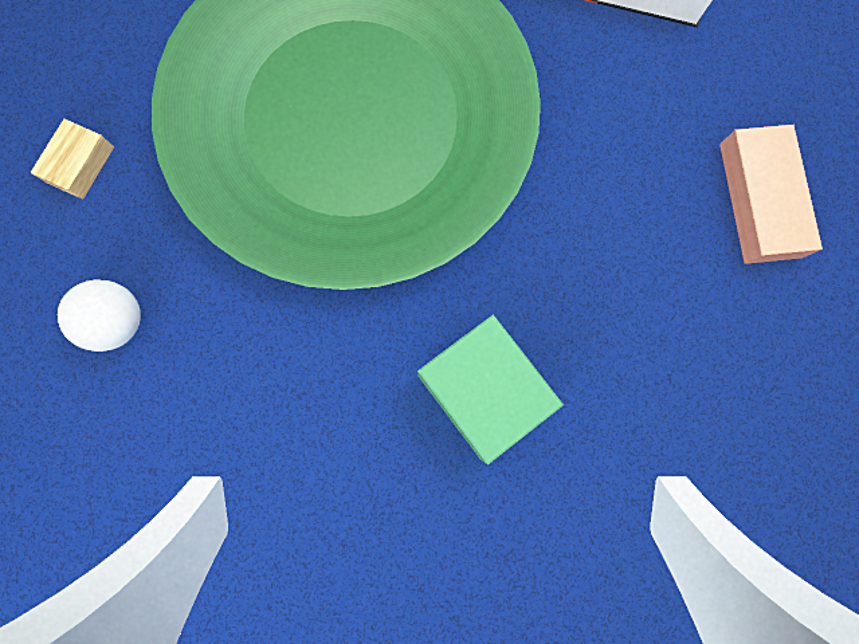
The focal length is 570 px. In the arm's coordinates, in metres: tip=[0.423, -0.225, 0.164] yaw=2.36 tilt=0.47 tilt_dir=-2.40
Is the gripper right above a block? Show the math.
Block: pixel (489, 389)
Spot straight below the gripper: (428, 452)
Offset right in the image ≈ 0.031 m
Offset up in the image ≈ 0.034 m
Image right, in the arm's axes = (cos(yaw), sin(yaw)) = (cos(2.36), sin(2.36)) = (-0.710, 0.704)
Image up, in the arm's axes = (-sin(yaw), cos(yaw)) = (-0.704, -0.710)
Move = offset right × image right + offset up × image up = 0.031 × (-0.710, 0.704) + 0.034 × (-0.704, -0.710) = (-0.046, -0.002) m
Goal = tip + move = (0.423, -0.225) + (-0.046, -0.002) = (0.377, -0.227) m
Length of the move = √((-0.046)² + (-0.002)²) = 0.046 m
Lined up (within 0.02 m)? 0.046 ≥ 0.02, so no
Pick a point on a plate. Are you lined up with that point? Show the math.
Plate: pixel (345, 132)
Spot straight below the gripper: (428, 452)
Offset right in the image ≈ -0.053 m
Offset up in the image ≈ 0.195 m
Image right, in the arm's axes = (cos(yaw), sin(yaw)) = (cos(2.36), sin(2.36)) = (-0.710, 0.704)
Image up, in the arm's axes = (-sin(yaw), cos(yaw)) = (-0.704, -0.710)
Move = offset right × image right + offset up × image up = -0.053 × (-0.710, 0.704) + 0.195 × (-0.704, -0.710) = (-0.100, -0.176) m
Goal = tip + move = (0.423, -0.225) + (-0.100, -0.176) = (0.323, -0.401) m
Length of the move = √((-0.100)² + (-0.176)²) = 0.202 m
Lined up (within 0.02 m)? 0.202 ≥ 0.02, so no
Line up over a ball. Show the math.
Ball: pixel (98, 315)
Spot straight below the gripper: (428, 452)
Offset right in the image ≈ -0.174 m
Offset up in the image ≈ 0.072 m
Image right, in the arm's axes = (cos(yaw), sin(yaw)) = (cos(2.36), sin(2.36)) = (-0.710, 0.704)
Image up, in the arm's axes = (-sin(yaw), cos(yaw)) = (-0.704, -0.710)
Move = offset right × image right + offset up × image up = -0.174 × (-0.710, 0.704) + 0.072 × (-0.704, -0.710) = (0.073, -0.174) m
Goal = tip + move = (0.423, -0.225) + (0.073, -0.174) = (0.496, -0.399) m
Length of the move = √(0.073² + (-0.174)²) = 0.189 m
Lined up already (within 0.02 m)? 0.189 ≥ 0.02, so no
